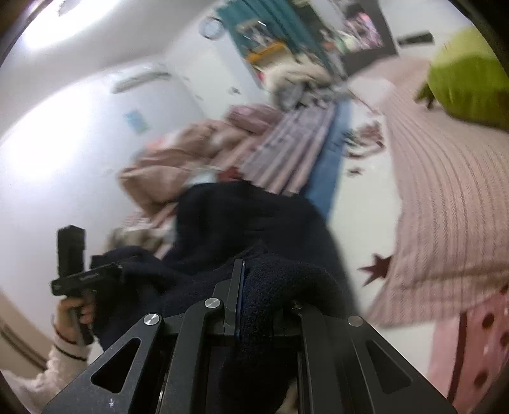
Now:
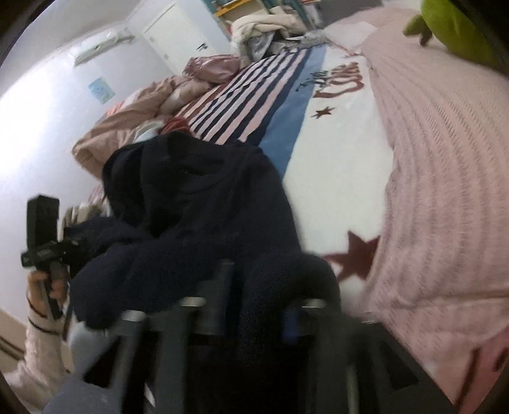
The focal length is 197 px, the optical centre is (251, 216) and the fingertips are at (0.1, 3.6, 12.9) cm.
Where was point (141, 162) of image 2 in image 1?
[209, 202]
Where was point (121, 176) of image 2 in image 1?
[191, 211]
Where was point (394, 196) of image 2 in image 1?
[400, 230]
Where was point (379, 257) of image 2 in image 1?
[393, 265]
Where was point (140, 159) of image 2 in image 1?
[208, 198]
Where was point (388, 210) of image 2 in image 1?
[397, 239]
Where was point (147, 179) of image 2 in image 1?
[219, 216]
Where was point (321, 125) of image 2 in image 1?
[353, 183]
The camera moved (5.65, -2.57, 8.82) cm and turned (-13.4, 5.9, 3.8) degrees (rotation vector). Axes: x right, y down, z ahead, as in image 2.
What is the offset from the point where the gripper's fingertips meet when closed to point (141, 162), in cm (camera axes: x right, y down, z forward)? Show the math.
In image 1: (209, 202)
Lens distortion: too large to triangulate
Estimated depth ≈ 25.4 cm
Right of the camera ≈ -16.5 cm
Down from the camera ≈ -8.0 cm
From the fingertips = (right, down, depth) - fingertips = (-16.5, -8.0, 25.4) - (0.1, 3.6, 12.9) = (-16.6, -11.6, 12.5) cm
Would closing now pinch that exact spot? no
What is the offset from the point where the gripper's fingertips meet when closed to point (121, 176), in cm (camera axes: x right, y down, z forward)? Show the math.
In image 1: (191, 211)
Lens distortion: too large to triangulate
Estimated depth ≈ 25.3 cm
Right of the camera ≈ -20.3 cm
Down from the camera ≈ -6.1 cm
From the fingertips = (right, down, depth) - fingertips = (-20.3, -6.1, 25.3) - (0.1, 3.6, 12.9) = (-20.4, -9.7, 12.4) cm
Would closing now pinch that exact spot? no
